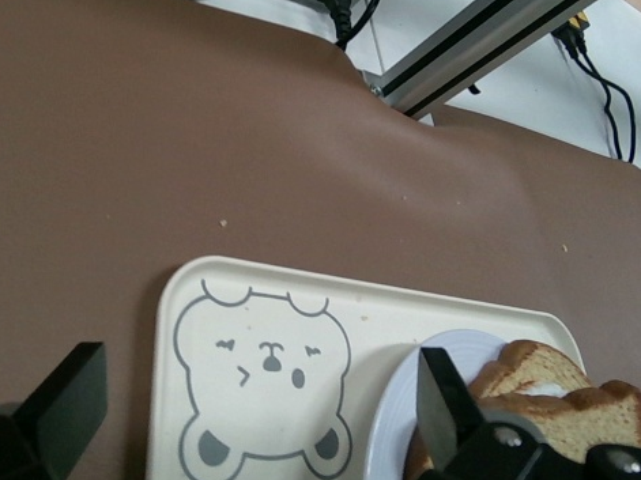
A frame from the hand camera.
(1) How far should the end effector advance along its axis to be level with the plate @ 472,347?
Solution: 18 cm along the approach axis.
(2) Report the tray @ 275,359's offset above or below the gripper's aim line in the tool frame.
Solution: Go 5 cm down.
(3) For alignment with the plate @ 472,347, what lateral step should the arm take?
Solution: Should be 13 cm right.
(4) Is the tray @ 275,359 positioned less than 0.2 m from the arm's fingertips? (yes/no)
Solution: yes
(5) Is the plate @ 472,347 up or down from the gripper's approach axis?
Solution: It's down in the gripper's frame.
